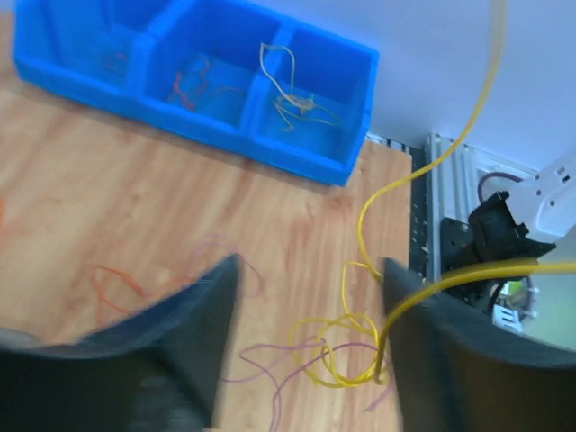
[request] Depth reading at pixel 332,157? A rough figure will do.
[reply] around 0.62 m
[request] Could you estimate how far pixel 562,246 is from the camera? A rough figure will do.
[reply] around 0.63 m
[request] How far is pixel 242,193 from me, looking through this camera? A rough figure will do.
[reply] around 0.54 m
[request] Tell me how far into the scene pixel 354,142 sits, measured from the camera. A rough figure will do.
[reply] around 0.52 m
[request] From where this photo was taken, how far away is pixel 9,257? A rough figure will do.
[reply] around 0.42 m
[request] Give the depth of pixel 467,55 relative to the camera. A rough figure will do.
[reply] around 0.61 m
